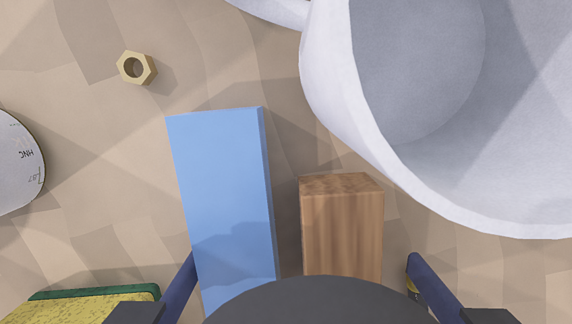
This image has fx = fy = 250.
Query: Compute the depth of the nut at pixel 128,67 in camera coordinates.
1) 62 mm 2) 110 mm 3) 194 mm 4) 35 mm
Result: 2) 110 mm
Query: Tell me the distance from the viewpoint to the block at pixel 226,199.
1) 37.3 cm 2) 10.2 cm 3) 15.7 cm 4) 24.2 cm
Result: 2) 10.2 cm
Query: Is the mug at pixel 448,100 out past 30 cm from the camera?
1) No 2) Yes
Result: 1) No
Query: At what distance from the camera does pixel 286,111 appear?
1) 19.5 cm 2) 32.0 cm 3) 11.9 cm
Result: 3) 11.9 cm
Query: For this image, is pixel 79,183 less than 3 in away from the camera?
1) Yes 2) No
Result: 2) No
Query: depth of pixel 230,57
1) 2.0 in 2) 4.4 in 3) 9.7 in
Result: 2) 4.4 in
